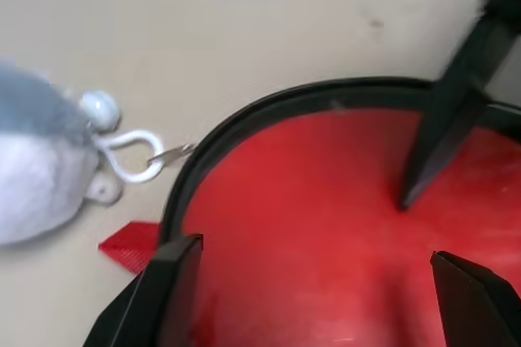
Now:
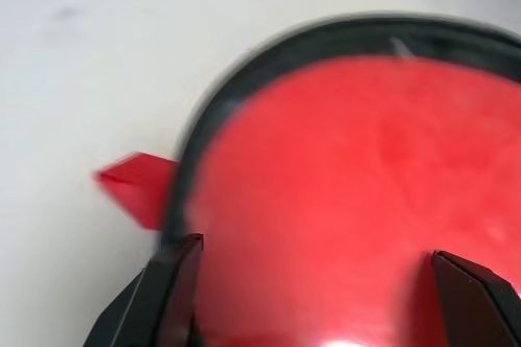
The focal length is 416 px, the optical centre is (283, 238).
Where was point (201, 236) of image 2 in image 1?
on the gripper
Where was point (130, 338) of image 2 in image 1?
on the gripper
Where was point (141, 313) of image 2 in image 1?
on the gripper
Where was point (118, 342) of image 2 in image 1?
on the gripper
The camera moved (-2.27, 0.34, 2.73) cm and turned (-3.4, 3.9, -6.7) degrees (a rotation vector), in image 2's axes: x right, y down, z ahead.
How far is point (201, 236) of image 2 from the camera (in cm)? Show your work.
In image 1: it moves with the camera, so can't triangulate
Depth ≈ 12.0 cm
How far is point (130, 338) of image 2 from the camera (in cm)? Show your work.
In image 1: it moves with the camera, so can't triangulate
Depth ≈ 7.8 cm
